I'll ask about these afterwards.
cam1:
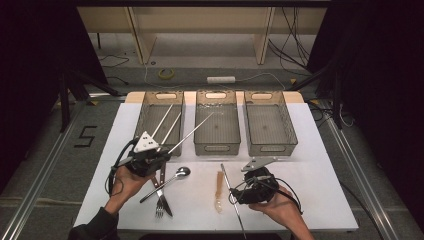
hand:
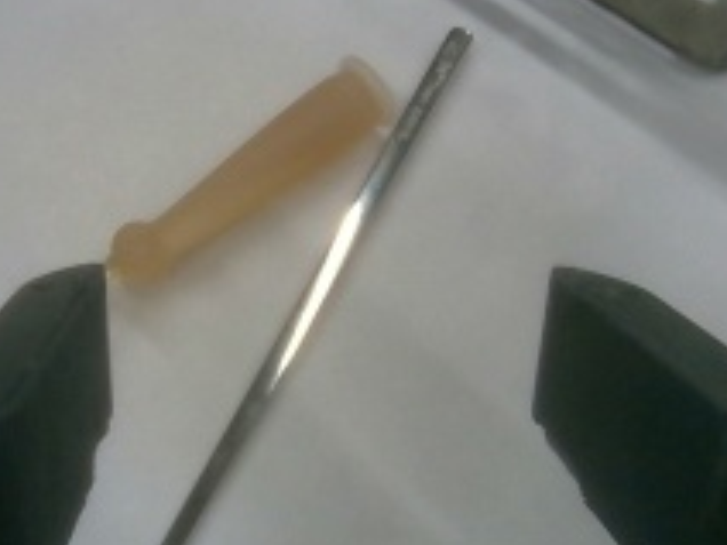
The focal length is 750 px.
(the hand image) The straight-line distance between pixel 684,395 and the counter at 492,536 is 10.1 cm.
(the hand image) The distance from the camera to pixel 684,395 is 7.9 cm.
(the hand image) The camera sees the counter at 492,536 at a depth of 16.9 cm.
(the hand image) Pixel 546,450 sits 17.7 cm from the camera.
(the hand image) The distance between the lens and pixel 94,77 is 20.3 cm.
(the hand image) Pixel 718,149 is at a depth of 20.7 cm.
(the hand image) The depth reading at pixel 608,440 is 9.2 cm.
